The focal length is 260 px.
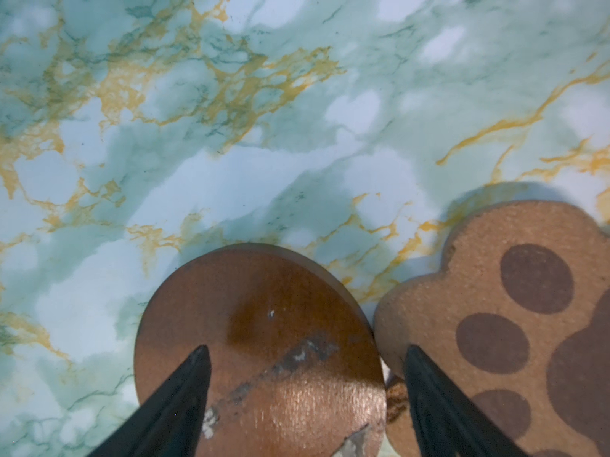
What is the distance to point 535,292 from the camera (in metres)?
0.093

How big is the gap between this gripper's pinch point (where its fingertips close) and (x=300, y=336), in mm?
9

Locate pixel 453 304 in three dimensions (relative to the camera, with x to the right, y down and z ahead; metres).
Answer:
(0.056, 0.026, 0.098)

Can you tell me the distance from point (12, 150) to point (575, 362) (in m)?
0.258

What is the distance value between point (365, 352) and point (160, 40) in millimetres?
149

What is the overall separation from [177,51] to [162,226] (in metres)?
0.072

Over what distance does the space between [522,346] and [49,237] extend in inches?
8.43

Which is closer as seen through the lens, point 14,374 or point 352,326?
point 352,326

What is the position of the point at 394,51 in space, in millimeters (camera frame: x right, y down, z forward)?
(33, -62, 92)

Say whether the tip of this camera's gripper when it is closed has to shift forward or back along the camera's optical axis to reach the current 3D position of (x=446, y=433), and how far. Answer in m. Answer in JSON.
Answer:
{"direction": "back", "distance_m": 0.026}

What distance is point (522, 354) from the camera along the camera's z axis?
9.7 centimetres

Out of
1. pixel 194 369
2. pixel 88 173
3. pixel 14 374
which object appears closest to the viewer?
pixel 194 369

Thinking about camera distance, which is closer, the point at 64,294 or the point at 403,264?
the point at 403,264

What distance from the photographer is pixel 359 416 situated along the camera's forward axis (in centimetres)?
10.6

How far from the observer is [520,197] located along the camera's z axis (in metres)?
0.093

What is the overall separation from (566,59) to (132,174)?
17.3cm

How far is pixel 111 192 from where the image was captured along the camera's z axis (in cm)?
11.9

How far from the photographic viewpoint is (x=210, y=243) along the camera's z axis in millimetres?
115

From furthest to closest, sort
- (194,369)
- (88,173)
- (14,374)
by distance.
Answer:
(14,374)
(88,173)
(194,369)

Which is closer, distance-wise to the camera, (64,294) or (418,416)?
(418,416)

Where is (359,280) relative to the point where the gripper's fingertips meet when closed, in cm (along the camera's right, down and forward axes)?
(2.4, -2.6, 0.9)

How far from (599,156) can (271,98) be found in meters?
0.118

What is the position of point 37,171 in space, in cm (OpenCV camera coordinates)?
(-13.4, -2.7, 12.4)

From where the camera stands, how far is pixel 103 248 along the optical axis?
124mm

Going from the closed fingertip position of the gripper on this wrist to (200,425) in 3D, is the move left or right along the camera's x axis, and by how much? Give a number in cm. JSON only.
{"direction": "left", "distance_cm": 3.6}

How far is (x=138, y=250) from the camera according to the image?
0.397 ft

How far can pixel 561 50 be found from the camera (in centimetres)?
8.4
